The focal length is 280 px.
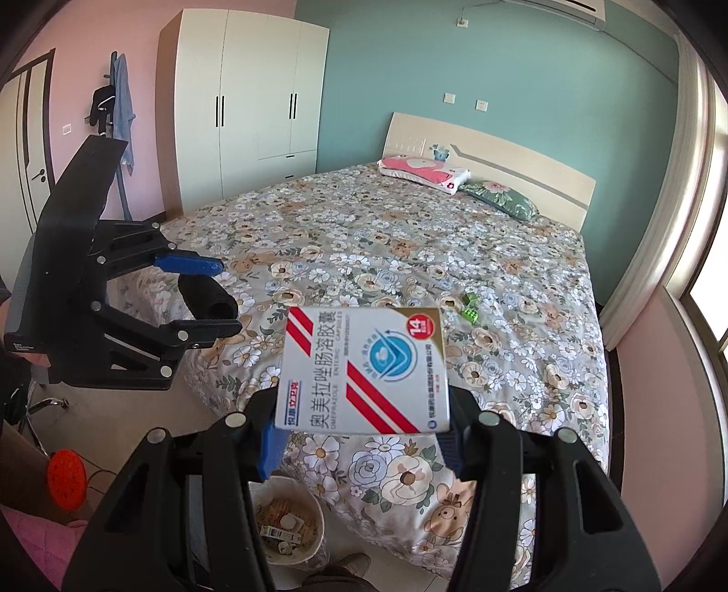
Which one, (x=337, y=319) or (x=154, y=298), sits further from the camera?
(x=154, y=298)

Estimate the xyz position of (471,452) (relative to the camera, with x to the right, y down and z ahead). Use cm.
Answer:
(3.2, 4.4, 6.7)

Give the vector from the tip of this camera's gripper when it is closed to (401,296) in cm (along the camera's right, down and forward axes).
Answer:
(11.5, -4.3, 66.9)

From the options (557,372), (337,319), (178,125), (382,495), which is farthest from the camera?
(178,125)

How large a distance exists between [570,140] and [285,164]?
2582 mm

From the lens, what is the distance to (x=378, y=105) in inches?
84.11

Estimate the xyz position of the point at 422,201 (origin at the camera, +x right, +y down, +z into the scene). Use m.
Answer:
(0.362, -0.565, 1.540)

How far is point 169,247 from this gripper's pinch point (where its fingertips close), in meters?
0.17

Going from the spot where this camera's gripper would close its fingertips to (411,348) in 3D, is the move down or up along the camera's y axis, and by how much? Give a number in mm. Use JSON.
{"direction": "up", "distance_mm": 20}

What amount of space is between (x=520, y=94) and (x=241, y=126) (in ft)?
7.46

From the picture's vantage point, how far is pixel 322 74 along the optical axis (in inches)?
86.31

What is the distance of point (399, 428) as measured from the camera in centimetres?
7.5

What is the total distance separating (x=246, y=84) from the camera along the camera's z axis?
1.67m

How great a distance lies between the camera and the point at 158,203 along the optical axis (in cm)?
207.9

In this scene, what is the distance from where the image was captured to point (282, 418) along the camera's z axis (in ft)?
0.26

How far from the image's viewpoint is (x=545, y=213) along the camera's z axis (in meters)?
1.70

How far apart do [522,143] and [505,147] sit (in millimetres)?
147

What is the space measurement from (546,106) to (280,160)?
2.42m

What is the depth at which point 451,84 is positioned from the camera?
1.69 m

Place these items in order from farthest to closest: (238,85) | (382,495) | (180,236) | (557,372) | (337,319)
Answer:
(238,85) → (180,236) → (557,372) → (382,495) → (337,319)

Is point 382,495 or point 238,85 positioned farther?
point 238,85

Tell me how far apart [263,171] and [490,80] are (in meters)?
2.17

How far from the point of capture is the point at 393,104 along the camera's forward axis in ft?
6.75

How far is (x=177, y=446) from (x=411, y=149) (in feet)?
8.15

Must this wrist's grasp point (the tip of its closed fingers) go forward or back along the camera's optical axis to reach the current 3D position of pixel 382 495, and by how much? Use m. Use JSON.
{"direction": "forward", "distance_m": 0.247}

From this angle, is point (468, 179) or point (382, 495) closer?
point (382, 495)

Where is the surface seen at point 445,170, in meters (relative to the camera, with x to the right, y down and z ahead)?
(0.607, -0.913, 1.795)
